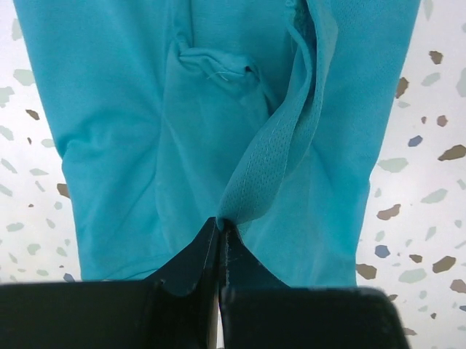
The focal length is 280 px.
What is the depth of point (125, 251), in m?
0.257
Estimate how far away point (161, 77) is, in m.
0.188
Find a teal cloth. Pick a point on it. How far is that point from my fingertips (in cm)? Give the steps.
Where the fingertips would meet: at (222, 223), depth ≈ 14.8 cm
Teal cloth: at (238, 110), depth ≈ 19.4 cm
Ahead = object depth - fingertip depth = 19.4 - 14.8 = 4.6 cm
Right of the fingertips ≈ 0.9 cm
Down from the fingertips ≈ -6.9 cm
Straight-line distance = √(ahead² + right² + down²) = √(4.6² + 0.9² + (-6.9)²) = 8.3 cm
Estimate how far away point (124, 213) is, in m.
0.240
